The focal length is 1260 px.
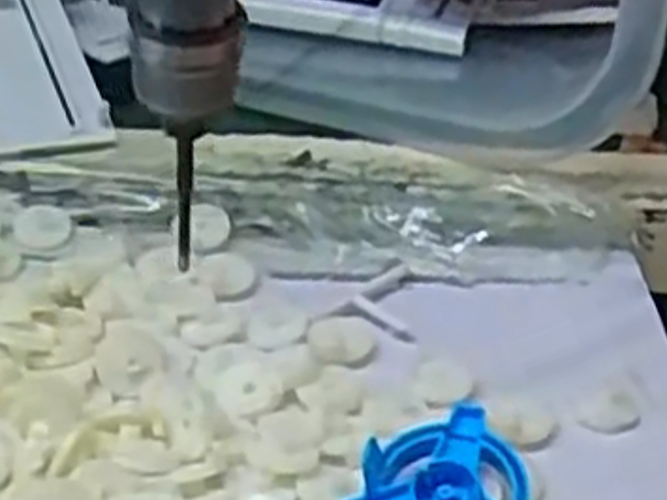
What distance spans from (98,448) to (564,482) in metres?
0.149

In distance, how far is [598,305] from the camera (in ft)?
1.616

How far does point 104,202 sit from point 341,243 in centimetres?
10.2

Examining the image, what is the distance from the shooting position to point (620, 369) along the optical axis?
0.450m

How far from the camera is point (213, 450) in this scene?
394 millimetres

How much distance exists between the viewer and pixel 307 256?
51.2 centimetres

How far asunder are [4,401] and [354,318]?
136mm

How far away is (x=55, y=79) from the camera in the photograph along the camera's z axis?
540 millimetres

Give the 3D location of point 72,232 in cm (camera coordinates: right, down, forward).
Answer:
(-10.7, -0.7, 51.0)

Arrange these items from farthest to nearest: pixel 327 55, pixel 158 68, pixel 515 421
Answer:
pixel 327 55
pixel 515 421
pixel 158 68

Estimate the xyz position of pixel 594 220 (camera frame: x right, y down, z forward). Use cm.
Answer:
(10.7, -1.2, 52.4)

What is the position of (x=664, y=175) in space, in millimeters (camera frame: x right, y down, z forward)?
(143, -32, 557)

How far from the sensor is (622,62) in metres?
0.516

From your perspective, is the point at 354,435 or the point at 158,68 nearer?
the point at 158,68

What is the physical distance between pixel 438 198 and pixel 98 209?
0.143 metres

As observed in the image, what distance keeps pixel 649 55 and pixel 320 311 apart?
173mm

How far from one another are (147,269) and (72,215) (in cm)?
5.6

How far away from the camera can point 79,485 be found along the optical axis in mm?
371

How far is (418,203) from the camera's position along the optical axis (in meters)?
0.528

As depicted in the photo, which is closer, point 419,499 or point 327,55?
point 419,499

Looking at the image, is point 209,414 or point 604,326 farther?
point 604,326

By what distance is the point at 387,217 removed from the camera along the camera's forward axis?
0.523 metres

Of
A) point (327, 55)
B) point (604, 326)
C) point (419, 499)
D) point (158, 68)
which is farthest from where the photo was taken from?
point (327, 55)
